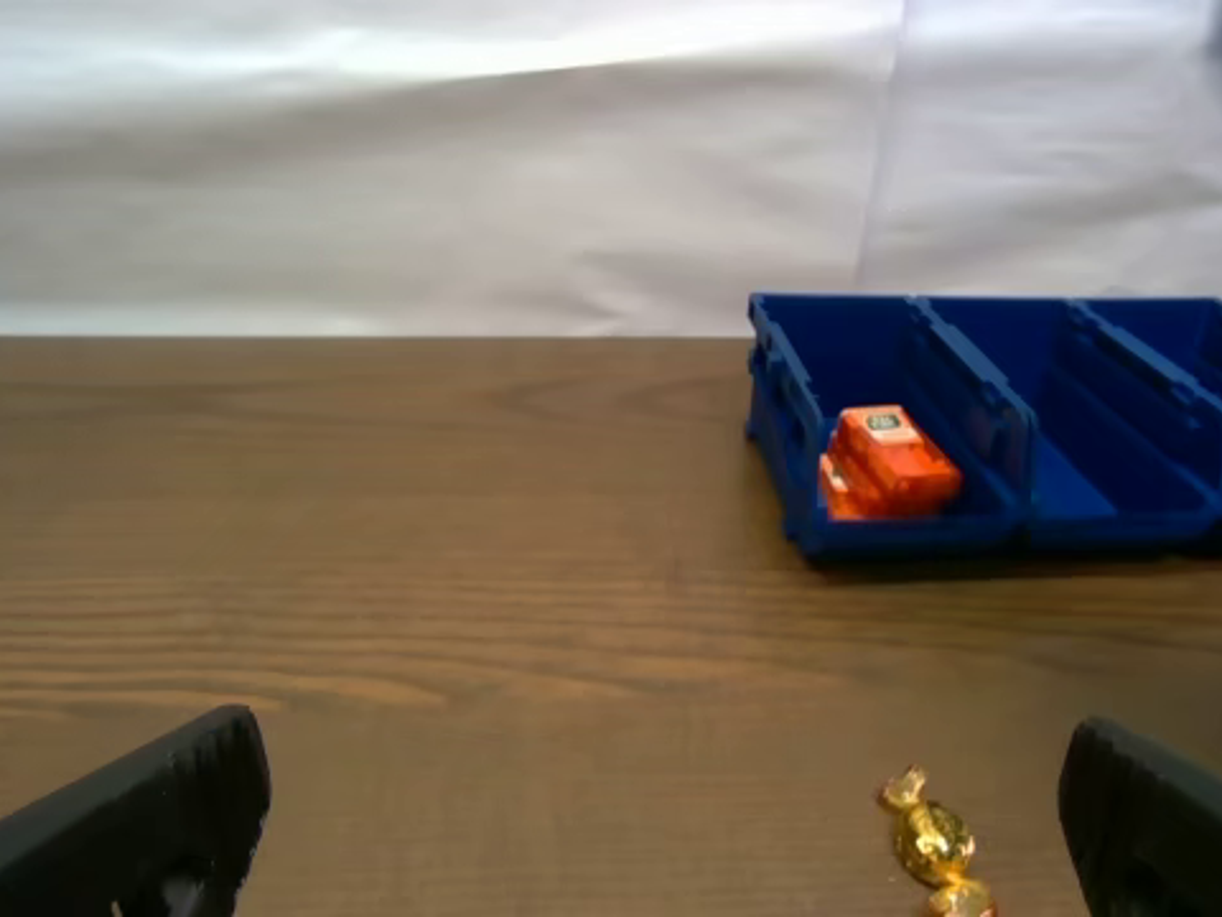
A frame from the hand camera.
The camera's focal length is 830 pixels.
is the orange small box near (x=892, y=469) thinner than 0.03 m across no
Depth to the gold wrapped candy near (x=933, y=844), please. 0.261 m
